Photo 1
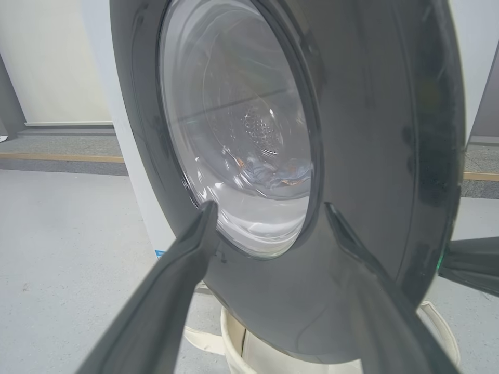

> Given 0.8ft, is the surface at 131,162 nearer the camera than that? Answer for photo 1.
no
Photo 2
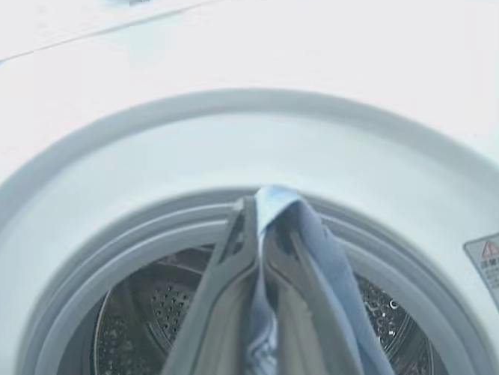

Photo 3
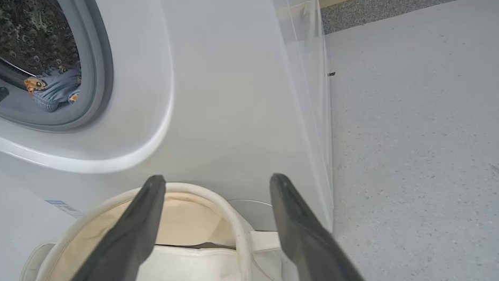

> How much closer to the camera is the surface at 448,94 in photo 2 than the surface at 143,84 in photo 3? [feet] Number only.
0.2
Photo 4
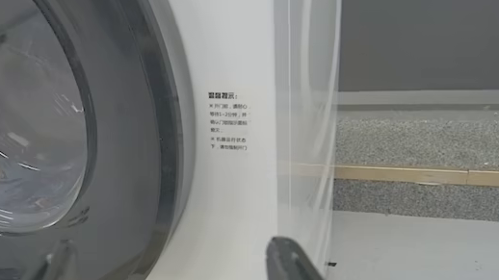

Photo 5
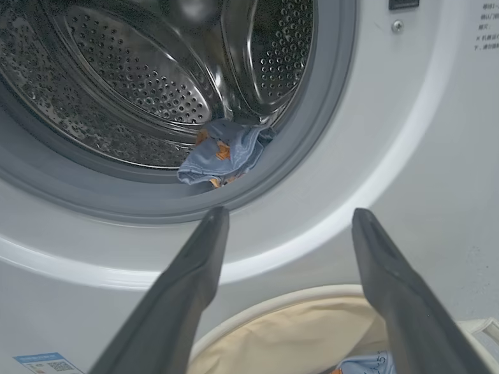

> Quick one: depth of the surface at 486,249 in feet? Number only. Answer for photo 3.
1.2
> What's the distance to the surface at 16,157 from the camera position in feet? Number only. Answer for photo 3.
1.3
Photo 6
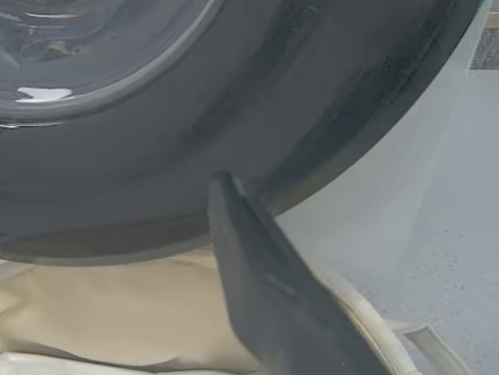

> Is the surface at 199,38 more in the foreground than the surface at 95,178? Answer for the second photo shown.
yes
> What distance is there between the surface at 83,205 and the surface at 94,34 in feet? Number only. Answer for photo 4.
0.6
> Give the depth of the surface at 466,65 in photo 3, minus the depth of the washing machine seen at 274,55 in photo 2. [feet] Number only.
1.3
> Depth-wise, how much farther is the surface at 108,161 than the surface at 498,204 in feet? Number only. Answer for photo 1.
1.7
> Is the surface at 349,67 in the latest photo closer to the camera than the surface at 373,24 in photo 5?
no
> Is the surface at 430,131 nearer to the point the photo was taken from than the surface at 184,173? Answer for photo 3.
no
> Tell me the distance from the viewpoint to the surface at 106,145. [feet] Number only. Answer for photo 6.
1.2
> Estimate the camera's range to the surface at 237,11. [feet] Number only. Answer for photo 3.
0.6
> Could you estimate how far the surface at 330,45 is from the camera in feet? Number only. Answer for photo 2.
0.7
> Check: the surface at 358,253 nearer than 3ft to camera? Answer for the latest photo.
yes
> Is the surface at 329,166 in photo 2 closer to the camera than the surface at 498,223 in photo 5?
yes
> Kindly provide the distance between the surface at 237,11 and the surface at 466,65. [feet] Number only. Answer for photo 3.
2.1
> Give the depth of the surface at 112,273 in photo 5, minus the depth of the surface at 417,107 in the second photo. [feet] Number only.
0.5
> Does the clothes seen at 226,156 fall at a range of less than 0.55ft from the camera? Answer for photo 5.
no
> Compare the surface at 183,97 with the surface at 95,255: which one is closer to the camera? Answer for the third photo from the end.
surface at 183,97
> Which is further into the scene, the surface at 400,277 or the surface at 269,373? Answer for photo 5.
surface at 269,373
